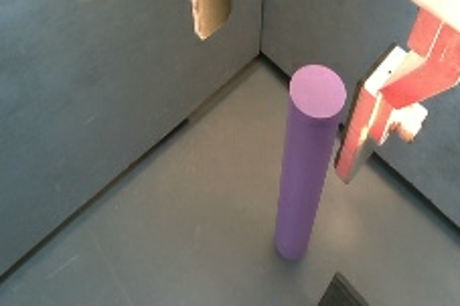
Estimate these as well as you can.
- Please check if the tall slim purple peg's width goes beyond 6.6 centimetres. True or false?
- False.
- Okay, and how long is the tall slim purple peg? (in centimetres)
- 14.6 centimetres.
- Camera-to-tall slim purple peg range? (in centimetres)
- 20.1 centimetres.
